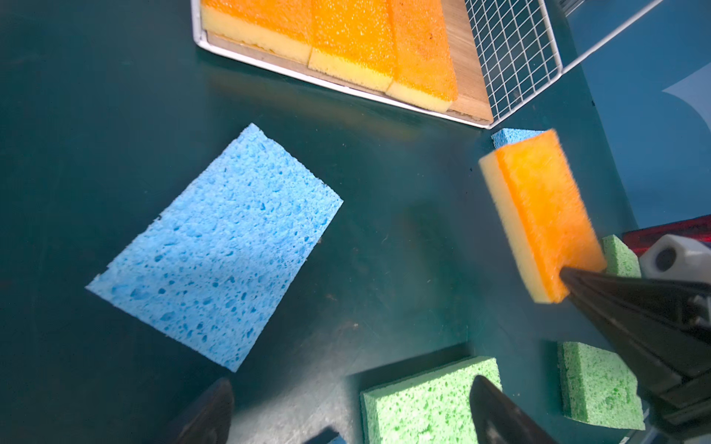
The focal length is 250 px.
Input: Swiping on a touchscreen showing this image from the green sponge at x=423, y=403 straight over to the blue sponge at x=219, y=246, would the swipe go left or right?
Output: Left.
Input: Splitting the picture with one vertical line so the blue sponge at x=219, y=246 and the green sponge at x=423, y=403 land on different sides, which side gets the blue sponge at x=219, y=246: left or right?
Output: Left.
